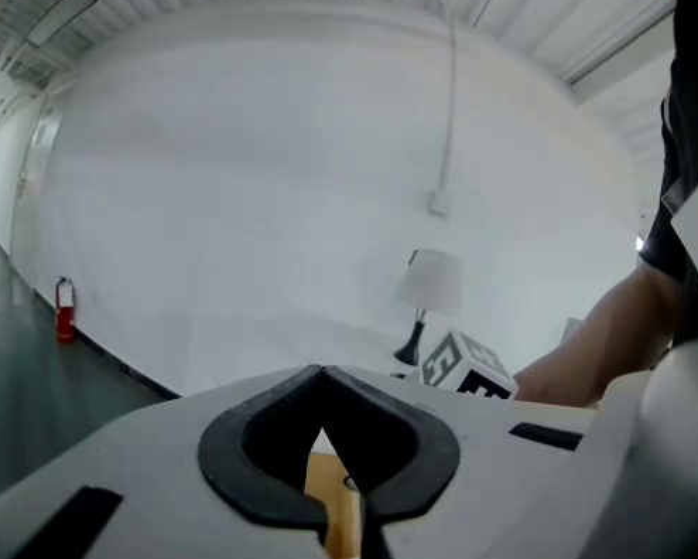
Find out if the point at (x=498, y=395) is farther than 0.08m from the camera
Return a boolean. True
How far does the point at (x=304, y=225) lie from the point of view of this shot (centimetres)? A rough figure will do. 82cm, roughly.
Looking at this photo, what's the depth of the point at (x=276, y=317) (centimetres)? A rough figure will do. Its depth is about 86cm.
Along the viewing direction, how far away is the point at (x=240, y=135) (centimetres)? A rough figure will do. The camera is 75cm from the point at (x=240, y=135).
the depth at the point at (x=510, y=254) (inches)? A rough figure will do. Looks like 35in.
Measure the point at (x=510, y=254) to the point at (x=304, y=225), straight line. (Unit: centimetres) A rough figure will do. The distance is about 94cm.
